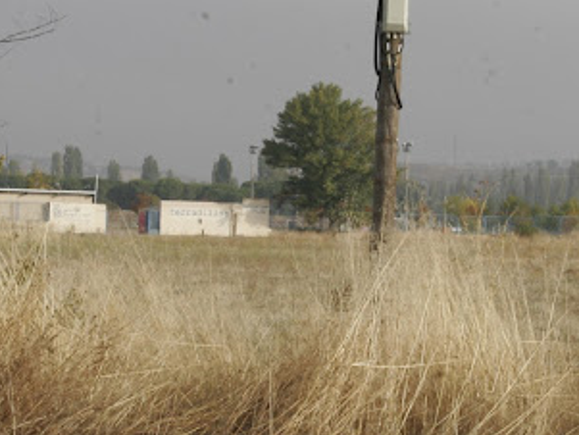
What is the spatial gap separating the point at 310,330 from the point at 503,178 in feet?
9.61

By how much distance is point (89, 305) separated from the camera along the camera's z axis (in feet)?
26.4

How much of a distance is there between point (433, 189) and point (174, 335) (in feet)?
8.74

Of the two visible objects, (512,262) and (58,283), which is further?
(512,262)

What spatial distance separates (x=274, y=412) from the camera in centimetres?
705

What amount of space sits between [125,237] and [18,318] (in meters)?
2.93

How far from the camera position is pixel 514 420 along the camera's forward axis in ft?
22.9

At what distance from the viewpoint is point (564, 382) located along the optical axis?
293 inches

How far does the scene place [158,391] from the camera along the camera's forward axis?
7400 mm

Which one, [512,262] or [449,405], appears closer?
[449,405]

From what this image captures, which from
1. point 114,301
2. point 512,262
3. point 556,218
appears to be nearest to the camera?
point 114,301

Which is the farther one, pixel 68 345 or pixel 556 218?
pixel 556 218

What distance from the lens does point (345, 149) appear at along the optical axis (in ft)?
245

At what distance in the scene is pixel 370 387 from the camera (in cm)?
709

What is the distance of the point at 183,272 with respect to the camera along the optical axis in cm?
1000

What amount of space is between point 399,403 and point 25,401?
2299 millimetres

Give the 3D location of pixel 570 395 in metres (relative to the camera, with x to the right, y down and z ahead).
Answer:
(1.82, 1.15, 7.37)

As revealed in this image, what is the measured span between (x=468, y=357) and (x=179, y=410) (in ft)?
6.17

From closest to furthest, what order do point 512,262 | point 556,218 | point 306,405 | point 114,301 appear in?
point 306,405 < point 114,301 < point 512,262 < point 556,218

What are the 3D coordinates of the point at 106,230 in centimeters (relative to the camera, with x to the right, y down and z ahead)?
(-181, 13, 1147)

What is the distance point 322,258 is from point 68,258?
6.57 feet

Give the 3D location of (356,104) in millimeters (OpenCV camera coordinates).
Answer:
(4545, -7563, 78141)

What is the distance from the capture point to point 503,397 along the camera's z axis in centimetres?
708
